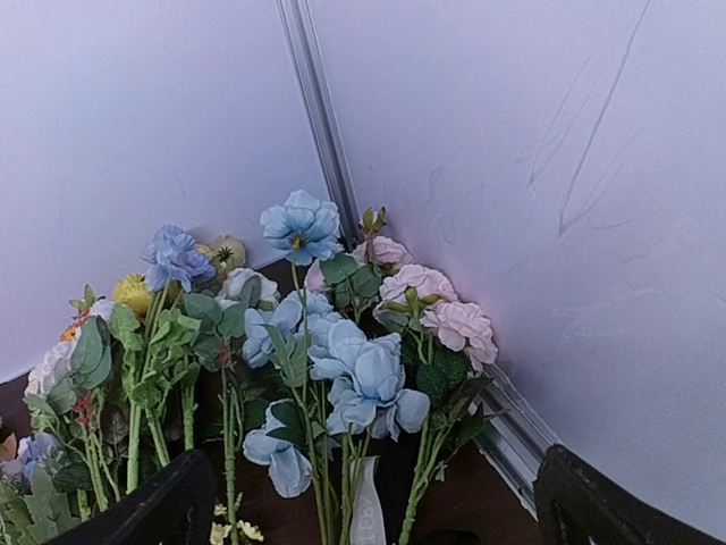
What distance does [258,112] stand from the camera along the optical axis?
0.458 m

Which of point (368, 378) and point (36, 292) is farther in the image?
point (36, 292)

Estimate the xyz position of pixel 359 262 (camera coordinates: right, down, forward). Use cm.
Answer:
(-1.0, -0.8, 39.4)

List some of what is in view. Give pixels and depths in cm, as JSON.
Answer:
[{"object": "wall", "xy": [567, 170], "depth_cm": 17.3}]

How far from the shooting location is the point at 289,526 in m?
0.224

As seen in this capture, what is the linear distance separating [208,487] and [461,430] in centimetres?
19.1

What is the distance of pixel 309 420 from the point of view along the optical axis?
0.883ft

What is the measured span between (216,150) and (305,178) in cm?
13.1

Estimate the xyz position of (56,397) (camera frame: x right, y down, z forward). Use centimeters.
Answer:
(-25.9, 10.5, 23.3)

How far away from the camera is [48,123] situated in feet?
1.129

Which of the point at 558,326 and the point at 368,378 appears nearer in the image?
the point at 558,326

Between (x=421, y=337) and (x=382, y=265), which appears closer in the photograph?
(x=421, y=337)

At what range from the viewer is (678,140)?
0.108m

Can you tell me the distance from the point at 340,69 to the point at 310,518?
43.2cm

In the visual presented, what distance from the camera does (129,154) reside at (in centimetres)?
41.1

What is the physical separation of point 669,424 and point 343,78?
0.432 meters

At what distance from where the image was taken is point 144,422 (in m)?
0.248

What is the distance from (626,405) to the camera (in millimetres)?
182
